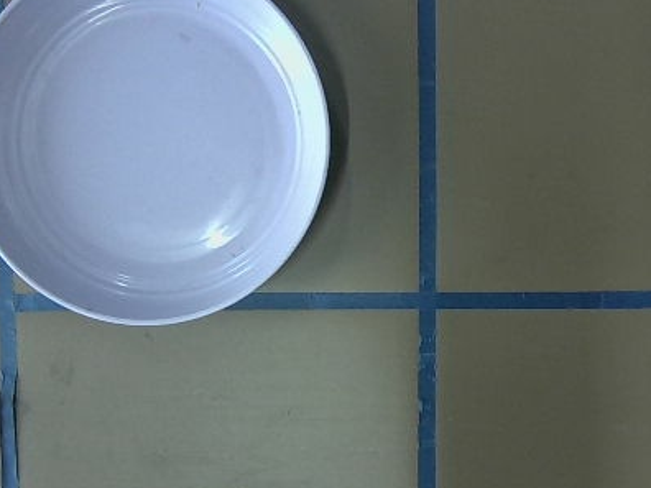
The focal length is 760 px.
### Estimate the distance from the camera to pixel (x=326, y=334).
Around 43.0 centimeters.

### Need depth of pixel (x=467, y=263) from the camera.
Around 41.7 centimeters.

### If you stretched a string from pixel (x=543, y=378) straight to pixel (x=513, y=189), how long would it be?
Around 10.7 centimeters.

### Compute the depth of pixel (x=132, y=114) in camera coordinates.
Around 43.4 centimeters.

### Pixel (x=543, y=378) — depth?
Around 41.5 centimeters.

### If you stretched a string from pixel (x=252, y=4) straight to pixel (x=313, y=296), how long would it be?
Around 16.1 centimeters.

### Please verify whether the lens is less than 20 centimeters from pixel (x=252, y=4). Yes or no?
No.

